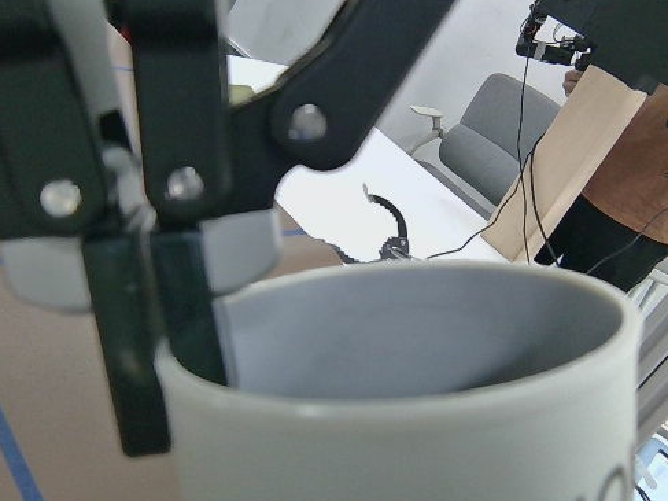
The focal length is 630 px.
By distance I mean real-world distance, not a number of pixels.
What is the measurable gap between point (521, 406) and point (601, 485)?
0.024 metres

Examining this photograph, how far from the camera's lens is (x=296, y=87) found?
0.100 m

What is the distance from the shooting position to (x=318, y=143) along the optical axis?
0.339 ft

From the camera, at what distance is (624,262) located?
58.79 inches

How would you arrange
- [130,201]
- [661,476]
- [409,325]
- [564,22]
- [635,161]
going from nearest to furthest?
1. [130,201]
2. [409,325]
3. [661,476]
4. [564,22]
5. [635,161]

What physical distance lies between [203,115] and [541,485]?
74 mm

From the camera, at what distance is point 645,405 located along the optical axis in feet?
1.637

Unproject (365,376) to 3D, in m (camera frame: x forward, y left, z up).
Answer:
(0.158, -0.008, -0.031)

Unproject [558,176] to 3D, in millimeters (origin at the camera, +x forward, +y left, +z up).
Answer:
(1179, -427, 141)

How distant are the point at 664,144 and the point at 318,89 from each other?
1.492 m

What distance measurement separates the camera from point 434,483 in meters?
0.087

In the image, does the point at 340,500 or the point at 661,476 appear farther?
the point at 661,476

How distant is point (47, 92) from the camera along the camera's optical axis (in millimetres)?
97

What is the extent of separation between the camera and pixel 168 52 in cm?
9.4

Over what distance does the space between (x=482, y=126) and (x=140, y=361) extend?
245.4cm

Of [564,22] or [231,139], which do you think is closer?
[231,139]

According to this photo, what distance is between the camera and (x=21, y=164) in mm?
99

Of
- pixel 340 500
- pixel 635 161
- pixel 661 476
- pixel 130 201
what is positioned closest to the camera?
pixel 340 500

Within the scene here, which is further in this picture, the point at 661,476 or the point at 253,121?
the point at 661,476

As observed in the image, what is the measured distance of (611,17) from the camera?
1.078 meters

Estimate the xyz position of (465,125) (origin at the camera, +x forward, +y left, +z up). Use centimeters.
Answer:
(247.7, -52.2, 49.6)

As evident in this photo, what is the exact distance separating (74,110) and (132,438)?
57mm
